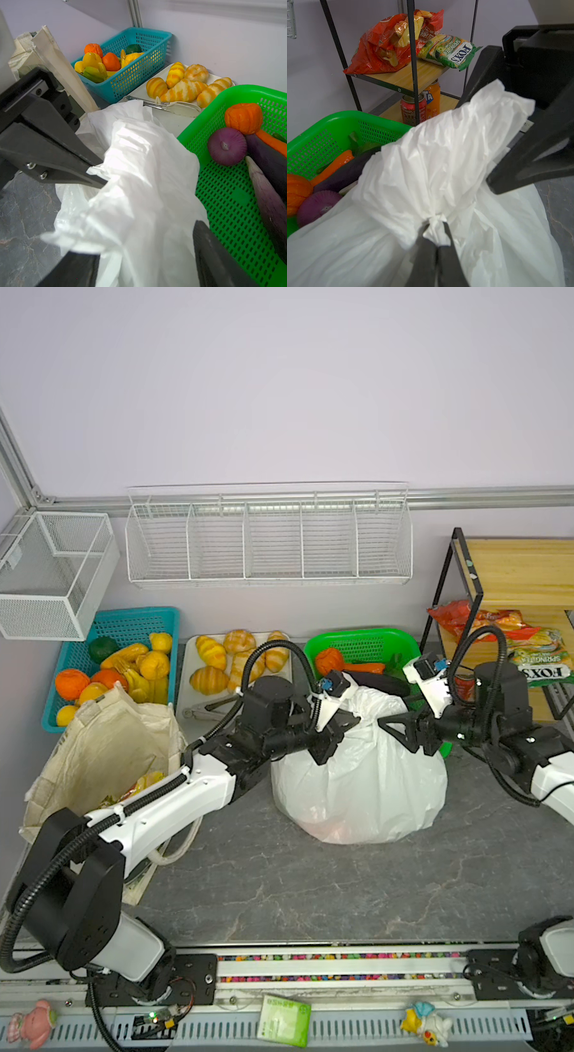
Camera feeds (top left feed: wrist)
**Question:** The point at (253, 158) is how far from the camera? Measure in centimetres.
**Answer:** roughly 32.1 centimetres

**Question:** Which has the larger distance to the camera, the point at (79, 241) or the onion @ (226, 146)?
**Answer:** the onion @ (226, 146)

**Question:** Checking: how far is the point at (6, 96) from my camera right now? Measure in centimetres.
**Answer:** roughly 12.4 centimetres

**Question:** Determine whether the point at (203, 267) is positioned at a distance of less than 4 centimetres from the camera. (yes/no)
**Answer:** no

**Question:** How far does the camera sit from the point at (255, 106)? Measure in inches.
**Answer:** roughly 12.5 inches

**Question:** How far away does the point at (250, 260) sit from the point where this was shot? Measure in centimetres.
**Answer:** roughly 25.7 centimetres

